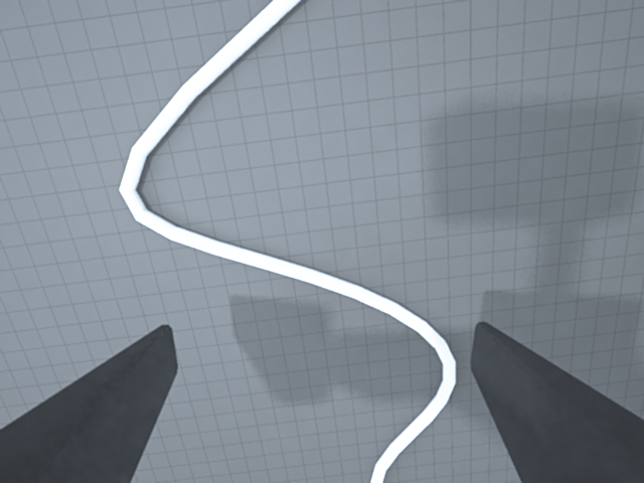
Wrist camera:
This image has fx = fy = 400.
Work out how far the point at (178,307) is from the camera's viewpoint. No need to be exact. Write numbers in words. fifteen centimetres
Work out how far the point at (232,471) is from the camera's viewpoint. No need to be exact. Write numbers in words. eighteen centimetres
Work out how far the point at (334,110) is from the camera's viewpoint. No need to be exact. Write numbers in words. thirteen centimetres
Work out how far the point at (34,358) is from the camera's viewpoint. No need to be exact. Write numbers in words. sixteen centimetres
